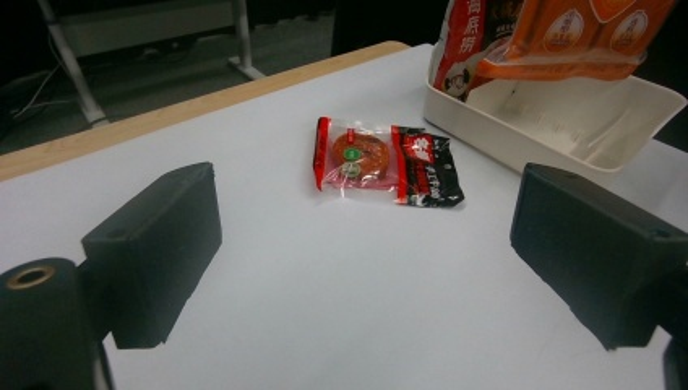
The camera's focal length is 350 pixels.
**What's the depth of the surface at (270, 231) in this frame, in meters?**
Roughly 0.306 meters.

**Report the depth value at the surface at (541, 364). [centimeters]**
Roughly 24.3 centimeters.

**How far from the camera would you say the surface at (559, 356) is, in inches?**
Roughly 9.8 inches.

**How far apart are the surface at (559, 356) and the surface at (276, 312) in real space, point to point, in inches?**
Roughly 8.0 inches.

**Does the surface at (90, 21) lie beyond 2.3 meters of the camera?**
No.

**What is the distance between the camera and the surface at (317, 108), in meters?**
Roughly 0.458 meters.

